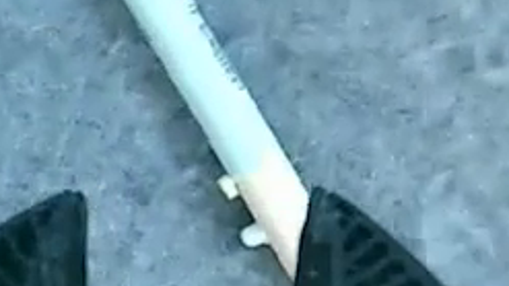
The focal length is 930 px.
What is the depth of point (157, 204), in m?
0.200
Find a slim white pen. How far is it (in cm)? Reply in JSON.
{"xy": [196, 79], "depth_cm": 19.2}
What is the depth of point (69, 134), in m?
0.199
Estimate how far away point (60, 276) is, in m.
0.114
